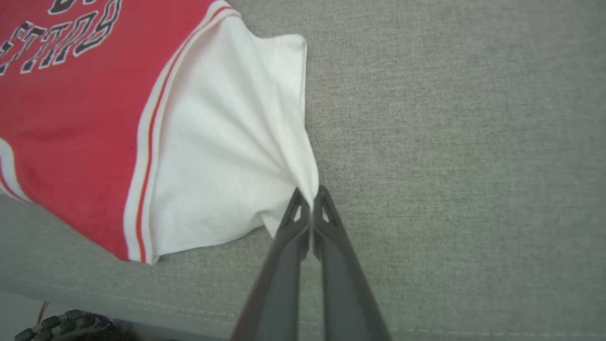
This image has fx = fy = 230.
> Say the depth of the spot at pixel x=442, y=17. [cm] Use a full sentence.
Seen from the camera, the spot at pixel x=442, y=17 lies at a depth of 12.4 centimetres.
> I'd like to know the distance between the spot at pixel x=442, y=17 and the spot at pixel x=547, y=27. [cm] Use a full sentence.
The 3D distance between the spot at pixel x=442, y=17 and the spot at pixel x=547, y=27 comes to 5.2 centimetres.
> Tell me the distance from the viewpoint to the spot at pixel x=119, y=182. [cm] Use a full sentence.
By my estimate, the spot at pixel x=119, y=182 is 13.2 centimetres from the camera.
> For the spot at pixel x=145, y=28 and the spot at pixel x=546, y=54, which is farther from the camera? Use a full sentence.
Comparing how far the spot at pixel x=145, y=28 and the spot at pixel x=546, y=54 are from the camera, the farther is the spot at pixel x=145, y=28.
